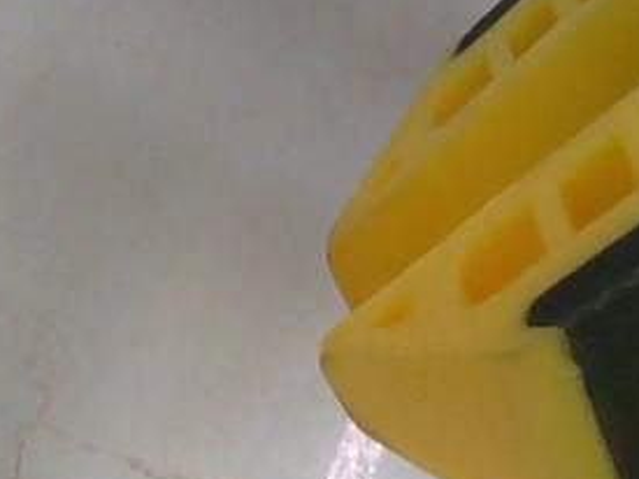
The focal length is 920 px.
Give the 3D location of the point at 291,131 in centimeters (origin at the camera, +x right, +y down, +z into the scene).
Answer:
(-0.5, -2.0, 17.9)

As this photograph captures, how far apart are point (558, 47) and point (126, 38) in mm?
85

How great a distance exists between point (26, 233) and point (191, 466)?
0.05 m

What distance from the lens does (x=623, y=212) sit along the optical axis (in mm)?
77

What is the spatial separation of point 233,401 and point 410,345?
79 mm

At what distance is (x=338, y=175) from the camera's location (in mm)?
182

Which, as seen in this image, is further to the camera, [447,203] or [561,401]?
[447,203]

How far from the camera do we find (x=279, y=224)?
0.571 ft

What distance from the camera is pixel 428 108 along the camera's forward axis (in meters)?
0.13

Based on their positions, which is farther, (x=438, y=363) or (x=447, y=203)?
(x=447, y=203)

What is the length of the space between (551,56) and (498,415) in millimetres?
49

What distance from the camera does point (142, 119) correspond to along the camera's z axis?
0.17m

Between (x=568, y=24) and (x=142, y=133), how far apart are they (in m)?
0.08

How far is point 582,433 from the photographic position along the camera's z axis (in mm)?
78

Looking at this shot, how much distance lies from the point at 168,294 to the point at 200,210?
0.055ft

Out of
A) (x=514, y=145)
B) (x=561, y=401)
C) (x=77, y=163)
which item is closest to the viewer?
(x=561, y=401)

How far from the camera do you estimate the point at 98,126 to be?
0.16 meters

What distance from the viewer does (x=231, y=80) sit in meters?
0.18

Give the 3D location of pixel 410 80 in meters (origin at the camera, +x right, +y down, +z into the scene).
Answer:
(0.019, -0.033, 0.196)

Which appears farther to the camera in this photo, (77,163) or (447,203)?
(77,163)

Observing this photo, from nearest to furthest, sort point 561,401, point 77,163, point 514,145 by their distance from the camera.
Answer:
point 561,401, point 514,145, point 77,163

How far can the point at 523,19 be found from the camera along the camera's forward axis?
0.12 meters

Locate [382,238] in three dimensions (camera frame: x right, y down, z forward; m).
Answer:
(0.008, 0.000, 0.122)
